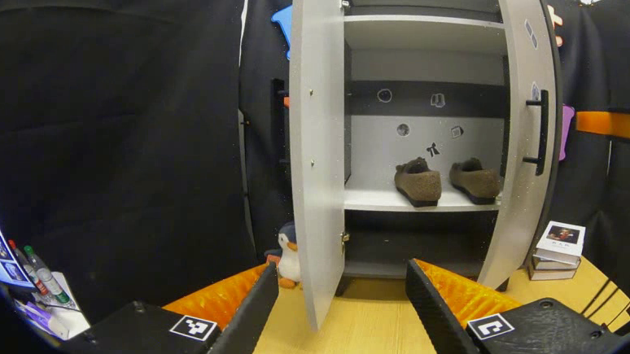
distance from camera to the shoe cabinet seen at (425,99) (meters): 0.697
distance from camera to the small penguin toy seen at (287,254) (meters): 0.738
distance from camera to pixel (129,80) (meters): 0.613
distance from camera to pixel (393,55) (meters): 0.685
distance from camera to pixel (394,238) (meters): 0.722
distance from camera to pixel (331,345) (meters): 0.471
